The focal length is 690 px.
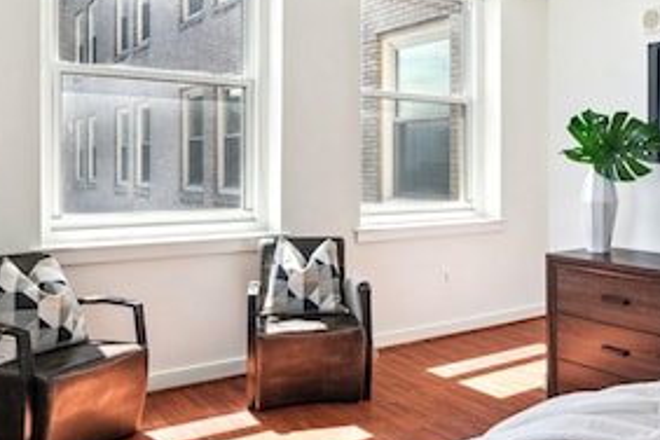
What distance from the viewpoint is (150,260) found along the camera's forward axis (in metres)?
4.03

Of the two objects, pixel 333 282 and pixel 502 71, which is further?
pixel 502 71

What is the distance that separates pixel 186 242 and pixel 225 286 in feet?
1.23

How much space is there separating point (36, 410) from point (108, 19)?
7.04 feet

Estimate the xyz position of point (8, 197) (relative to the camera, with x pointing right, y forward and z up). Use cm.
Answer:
(-152, 369, 12)

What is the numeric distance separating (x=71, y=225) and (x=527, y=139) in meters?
3.30

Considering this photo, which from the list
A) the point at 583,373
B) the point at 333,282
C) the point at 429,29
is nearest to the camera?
the point at 583,373

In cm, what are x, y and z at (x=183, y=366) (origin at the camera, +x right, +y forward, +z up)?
(-79, 418, -82)

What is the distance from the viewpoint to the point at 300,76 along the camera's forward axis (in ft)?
14.3

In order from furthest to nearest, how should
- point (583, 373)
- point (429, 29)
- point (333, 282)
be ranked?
point (429, 29)
point (333, 282)
point (583, 373)

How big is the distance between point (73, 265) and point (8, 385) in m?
0.95

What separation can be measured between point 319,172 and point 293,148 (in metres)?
0.23

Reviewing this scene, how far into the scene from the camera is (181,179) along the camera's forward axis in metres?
4.30

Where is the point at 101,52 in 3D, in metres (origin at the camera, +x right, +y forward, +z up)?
(-1.22, 4.02, 0.93)

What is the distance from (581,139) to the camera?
3085 mm

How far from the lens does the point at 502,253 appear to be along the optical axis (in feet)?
17.3

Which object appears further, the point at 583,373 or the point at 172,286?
the point at 172,286

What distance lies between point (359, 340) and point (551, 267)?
109 centimetres

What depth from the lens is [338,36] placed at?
14.6 ft

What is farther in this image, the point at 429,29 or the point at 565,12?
the point at 429,29

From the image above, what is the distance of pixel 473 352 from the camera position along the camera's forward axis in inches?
180

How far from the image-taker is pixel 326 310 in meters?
3.87

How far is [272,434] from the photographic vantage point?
11.0 feet
